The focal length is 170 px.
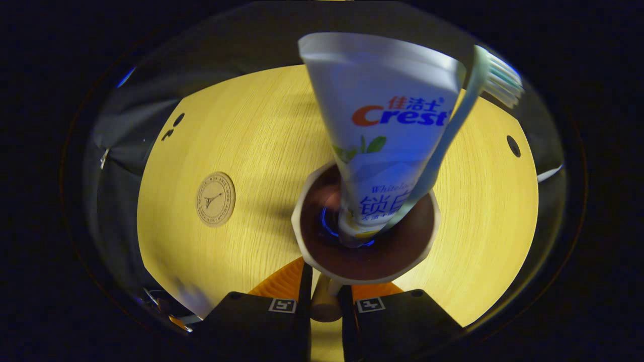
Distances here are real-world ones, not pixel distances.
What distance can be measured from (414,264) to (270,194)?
18.7cm

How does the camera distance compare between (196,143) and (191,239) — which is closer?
(191,239)

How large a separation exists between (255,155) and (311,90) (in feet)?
0.549

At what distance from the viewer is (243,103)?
0.873 ft

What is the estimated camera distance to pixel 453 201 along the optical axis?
6.75 inches

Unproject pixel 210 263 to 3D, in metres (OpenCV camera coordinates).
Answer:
(-0.187, 0.148, 0.189)

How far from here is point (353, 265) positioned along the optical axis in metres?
0.087

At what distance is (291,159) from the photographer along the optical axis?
21.5 centimetres

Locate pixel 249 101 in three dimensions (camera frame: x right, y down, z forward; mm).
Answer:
(-150, -196, 265)

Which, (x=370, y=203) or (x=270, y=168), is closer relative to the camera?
(x=370, y=203)

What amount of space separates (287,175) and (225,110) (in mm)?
246

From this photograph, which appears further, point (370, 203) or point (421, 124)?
point (370, 203)

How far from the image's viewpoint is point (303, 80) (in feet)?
0.847

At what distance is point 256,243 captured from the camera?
7.49 inches

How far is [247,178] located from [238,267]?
6.01 inches

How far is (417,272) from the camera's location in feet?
0.502

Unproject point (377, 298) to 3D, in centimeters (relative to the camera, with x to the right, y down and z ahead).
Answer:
(3.0, 7.2, 6.5)

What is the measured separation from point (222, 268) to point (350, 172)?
0.262 meters

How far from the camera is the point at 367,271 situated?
0.254 ft

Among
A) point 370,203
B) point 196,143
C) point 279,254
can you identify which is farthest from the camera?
point 196,143

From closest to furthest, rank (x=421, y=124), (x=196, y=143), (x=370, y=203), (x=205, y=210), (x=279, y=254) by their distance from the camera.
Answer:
1. (x=421, y=124)
2. (x=370, y=203)
3. (x=279, y=254)
4. (x=205, y=210)
5. (x=196, y=143)

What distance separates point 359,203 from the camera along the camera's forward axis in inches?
2.51
